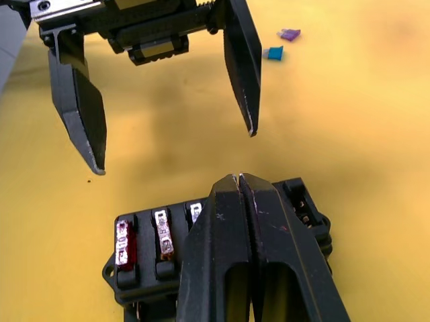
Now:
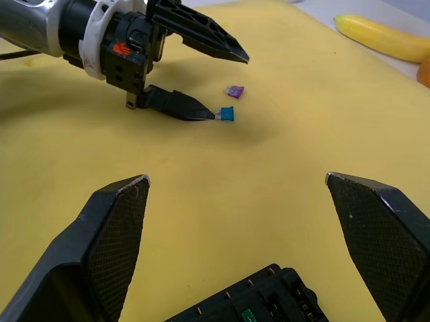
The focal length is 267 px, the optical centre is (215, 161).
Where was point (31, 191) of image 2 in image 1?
hidden
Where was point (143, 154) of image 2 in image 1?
[180, 83]
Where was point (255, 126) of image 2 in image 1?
[304, 66]
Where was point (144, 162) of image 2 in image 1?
[180, 90]
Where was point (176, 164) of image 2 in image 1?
[210, 93]
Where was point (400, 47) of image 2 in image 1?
out of view
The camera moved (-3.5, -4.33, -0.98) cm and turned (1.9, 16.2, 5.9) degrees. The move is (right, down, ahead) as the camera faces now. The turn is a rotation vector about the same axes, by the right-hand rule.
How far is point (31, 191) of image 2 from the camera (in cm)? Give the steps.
Same point in image 1: hidden, so can't triangulate
Depth by eye ≈ 17.5 cm
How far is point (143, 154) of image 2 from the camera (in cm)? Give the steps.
Same point in image 1: (180, 83)
Lens distortion: small
With the camera's turn undone = (180, 83) rotated by (-1.9, -16.2, -5.9) degrees = (90, 95)
Shift in y = 95 - 154 = -59 px
Pixels from centre = 95 - 161 = -66 px
Depth = (focal length · move down - pixels from centre · move ahead) / shift = (267 · (-4.33) - (-66) · (-0.98)) / (-59) = (-1156.11 - 64.68) / (-59) = -1220.79 / (-59) = 20.7 cm
